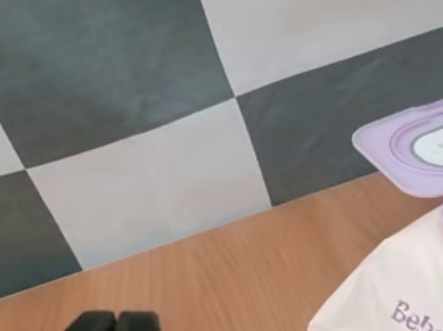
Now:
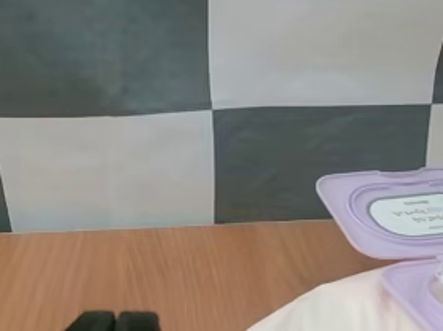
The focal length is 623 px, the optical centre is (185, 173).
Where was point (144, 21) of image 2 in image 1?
[142, 33]
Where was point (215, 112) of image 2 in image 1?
[239, 98]
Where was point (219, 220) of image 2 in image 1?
[275, 202]
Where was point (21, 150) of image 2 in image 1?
[67, 192]
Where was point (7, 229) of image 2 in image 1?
[77, 269]
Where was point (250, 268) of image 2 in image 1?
[318, 240]
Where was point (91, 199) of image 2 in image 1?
[146, 218]
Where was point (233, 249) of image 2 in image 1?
[296, 226]
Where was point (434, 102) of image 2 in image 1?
out of view
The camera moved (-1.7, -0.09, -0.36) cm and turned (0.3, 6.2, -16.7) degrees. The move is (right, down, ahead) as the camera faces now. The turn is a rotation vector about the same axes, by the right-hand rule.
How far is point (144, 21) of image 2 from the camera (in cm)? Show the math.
Match in image 1: (142, 33)
Lens distortion: small
Corrected for the turn = (142, 33) rotated by (-0.3, -6.2, 16.7) degrees = (117, 19)
Shift in x = 117 - 144 = -27 px
Pixels from centre = 117 - 185 = -68 px
Depth = (focal length × move right - pixels from centre × move ahead) / shift = (623 × (-1.7) - (-68) × (-0.36)) / (-27) = (-1059.1 - 24.48) / (-27) = -1083.58 / (-27) = 40.1 cm
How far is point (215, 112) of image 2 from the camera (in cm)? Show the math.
Match in image 1: (239, 98)
Lens distortion: small
Corrected for the turn = (239, 98) rotated by (-0.3, -6.2, 16.7) degrees = (191, 110)
Shift in x = 191 - 215 = -24 px
Pixels from centre = 191 - 185 = 6 px
Depth = (focal length × move right - pixels from centre × move ahead) / shift = (623 × (-1.7) - 6 × (-0.36)) / (-24) = (-1059.1 - (-2.16)) / (-24) = -1056.94 / (-24) = 44.0 cm
